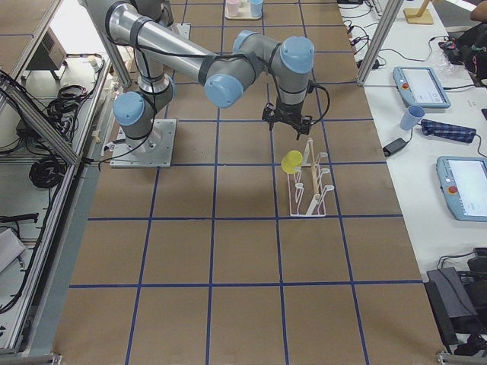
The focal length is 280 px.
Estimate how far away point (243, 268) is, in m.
0.97
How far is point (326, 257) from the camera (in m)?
0.99
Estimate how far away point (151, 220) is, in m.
1.06
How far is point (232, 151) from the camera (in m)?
1.22
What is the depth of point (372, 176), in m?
1.15
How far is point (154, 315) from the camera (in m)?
0.90
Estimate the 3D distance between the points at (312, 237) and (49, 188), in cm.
175.6
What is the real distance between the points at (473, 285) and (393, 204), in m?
0.35
